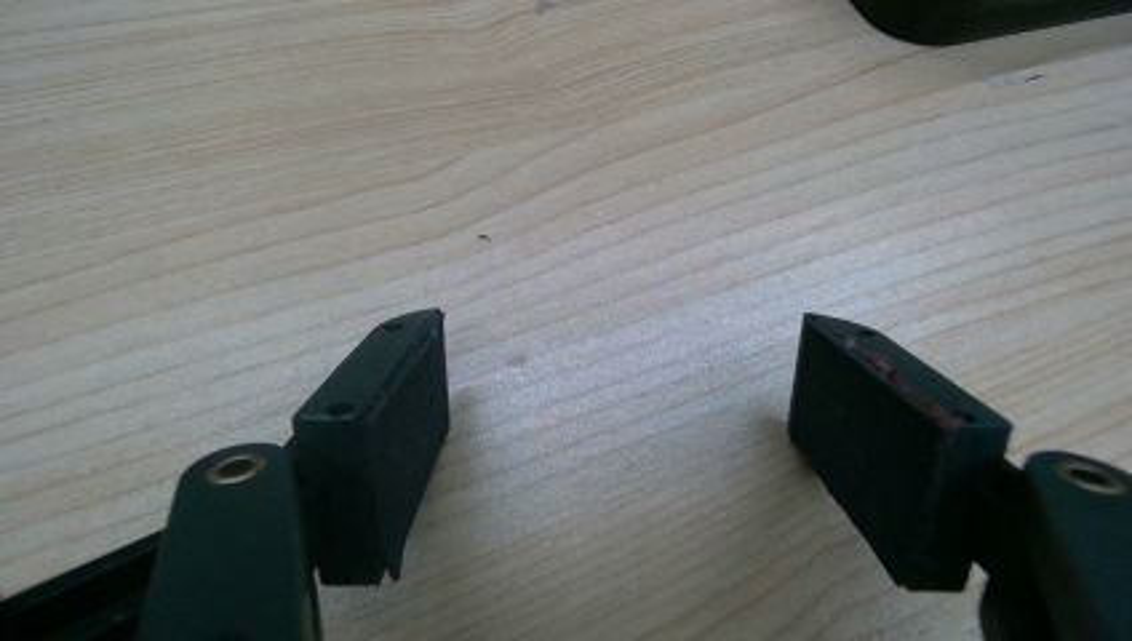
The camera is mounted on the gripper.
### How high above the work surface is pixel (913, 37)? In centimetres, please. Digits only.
0

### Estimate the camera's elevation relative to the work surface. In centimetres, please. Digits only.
11

